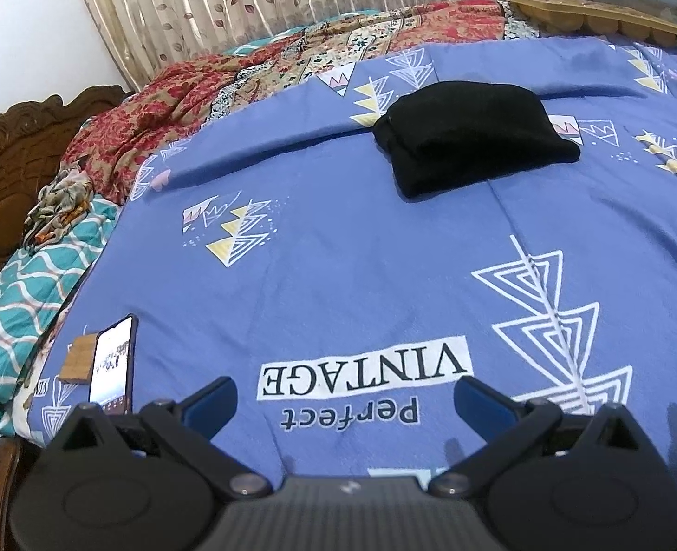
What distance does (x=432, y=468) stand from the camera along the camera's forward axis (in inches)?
6.69

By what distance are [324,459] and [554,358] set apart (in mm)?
162

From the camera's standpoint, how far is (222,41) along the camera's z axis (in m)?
1.085

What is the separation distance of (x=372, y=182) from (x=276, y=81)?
0.416 meters

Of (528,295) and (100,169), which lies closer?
(528,295)

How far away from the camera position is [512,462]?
5.9cm

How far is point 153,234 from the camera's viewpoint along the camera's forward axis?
537 mm

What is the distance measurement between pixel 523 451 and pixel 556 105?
0.561 m

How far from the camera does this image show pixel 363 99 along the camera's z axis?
1.777 feet

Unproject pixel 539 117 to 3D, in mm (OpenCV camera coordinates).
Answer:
(235, -191, 328)

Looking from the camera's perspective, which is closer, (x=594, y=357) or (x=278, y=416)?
(x=594, y=357)

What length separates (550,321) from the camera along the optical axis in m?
0.205

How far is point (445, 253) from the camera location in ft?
0.951

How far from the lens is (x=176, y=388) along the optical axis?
0.277m

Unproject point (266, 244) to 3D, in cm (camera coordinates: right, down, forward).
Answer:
(-8.2, -3.6, 38.9)

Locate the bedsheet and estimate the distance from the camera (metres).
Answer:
(341, 277), 0.310 metres

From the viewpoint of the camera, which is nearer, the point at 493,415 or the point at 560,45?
the point at 493,415
